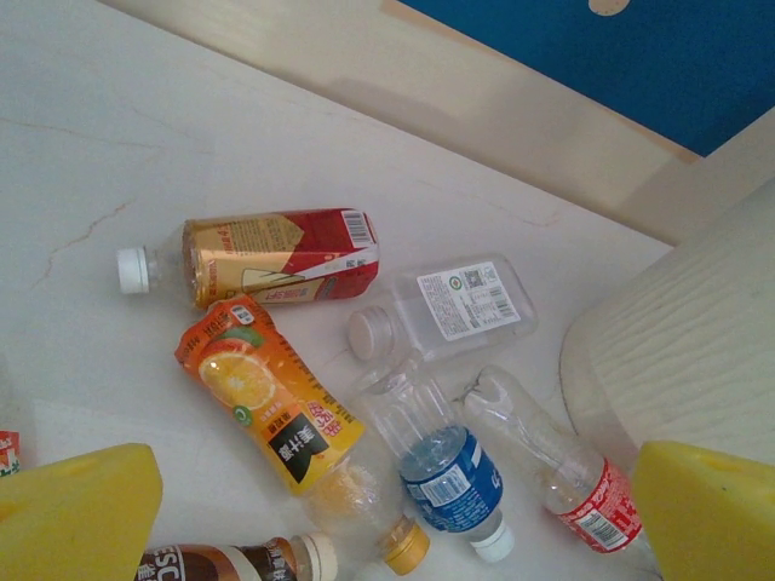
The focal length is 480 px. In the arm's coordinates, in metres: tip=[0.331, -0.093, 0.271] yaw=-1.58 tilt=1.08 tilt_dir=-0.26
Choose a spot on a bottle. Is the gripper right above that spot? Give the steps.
Bottle: pixel (448, 309)
Going straight down, the gripper lands at: (230, 551)
Error right in the image ≈ 0.140 m
Error up in the image ≈ 0.178 m
Image right, in the arm's axes = (cos(yaw), sin(yaw)) = (cos(-1.58), sin(-1.58)) = (-0.009, -1.000)
Image up, in the arm's axes = (-sin(yaw), cos(yaw)) = (1.000, -0.009)
Move = error right × image right + error up × image up = 0.140 × (-0.009, -1.000) + 0.178 × (1.000, -0.009) = (0.177, -0.142) m
New position = tip + move = (0.331, -0.093) + (0.177, -0.142) = (0.508, -0.235) m
Length of the move = √(0.177² + (-0.142)²) = 0.227 m
Lined up (within 0.02 m)? 0.227 ≥ 0.02, so no
